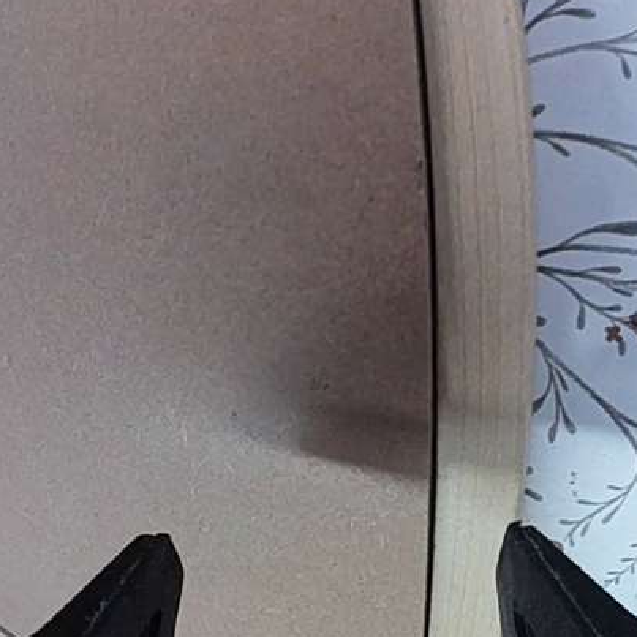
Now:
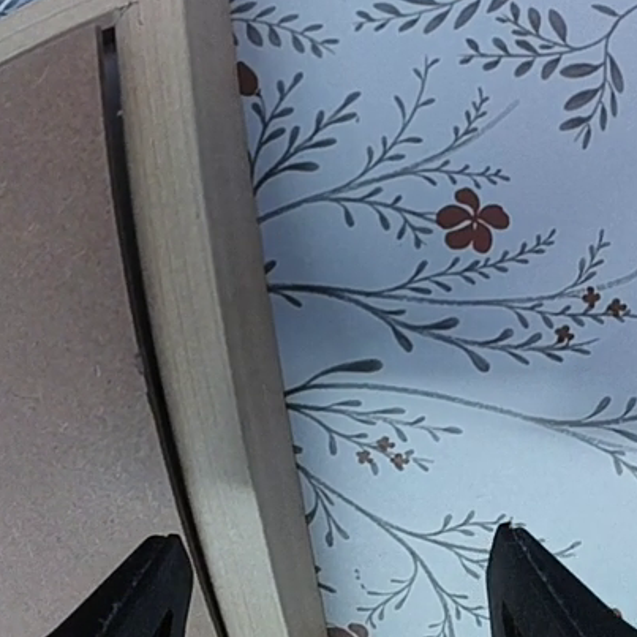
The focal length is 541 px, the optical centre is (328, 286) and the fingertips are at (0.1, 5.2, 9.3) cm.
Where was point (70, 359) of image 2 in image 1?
[316, 173]
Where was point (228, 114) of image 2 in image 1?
out of view
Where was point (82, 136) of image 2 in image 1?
out of view
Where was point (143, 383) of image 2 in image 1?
[421, 200]
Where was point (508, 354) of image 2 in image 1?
out of view
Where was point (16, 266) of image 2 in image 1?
[253, 64]
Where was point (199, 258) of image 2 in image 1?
[506, 65]
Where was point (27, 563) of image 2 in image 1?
[175, 449]
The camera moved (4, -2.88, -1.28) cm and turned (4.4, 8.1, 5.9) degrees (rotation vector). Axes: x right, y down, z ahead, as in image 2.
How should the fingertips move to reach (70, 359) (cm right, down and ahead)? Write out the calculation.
Match in image 1: (316, 173)
Lens distortion: too large to triangulate
Depth by eye: about 10.8 cm
Right of the camera: about -5.6 cm
Down from the camera: about 1.6 cm
From the fingertips = (right, down, depth) - fingertips = (-5.6, 1.6, 10.8) - (0.1, 5.2, 9.3) = (-5.7, -3.6, 1.5) cm
Between the fingers? no
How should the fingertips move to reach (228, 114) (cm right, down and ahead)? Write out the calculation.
Match in image 1: out of view, so can't triangulate
Depth by eye: about 11.5 cm
Right of the camera: about -2.2 cm
Down from the camera: about -3.8 cm
From the fingertips = (right, down, depth) - fingertips = (-2.2, -3.8, 11.5) - (0.1, 5.2, 9.3) = (-2.3, -9.0, 2.2) cm
Between the fingers? no
